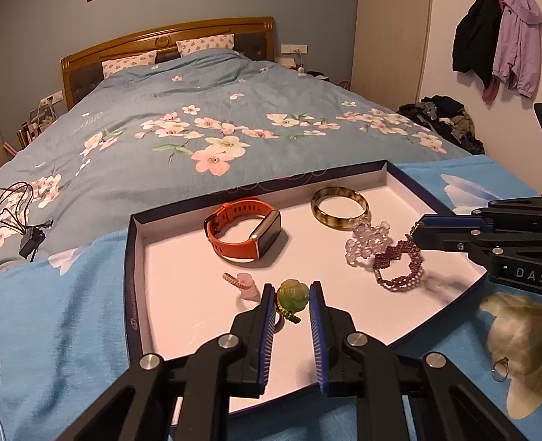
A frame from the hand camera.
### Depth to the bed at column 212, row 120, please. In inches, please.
about 27.9 inches

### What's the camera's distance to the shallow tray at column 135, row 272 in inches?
about 7.4 inches

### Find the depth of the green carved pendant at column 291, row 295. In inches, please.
about 4.7 inches

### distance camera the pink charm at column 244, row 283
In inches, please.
about 7.4 inches

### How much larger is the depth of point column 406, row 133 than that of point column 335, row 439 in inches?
about 23.4 inches

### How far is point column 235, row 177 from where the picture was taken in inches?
about 17.4 inches

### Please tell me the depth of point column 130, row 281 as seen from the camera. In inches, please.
about 6.7 inches

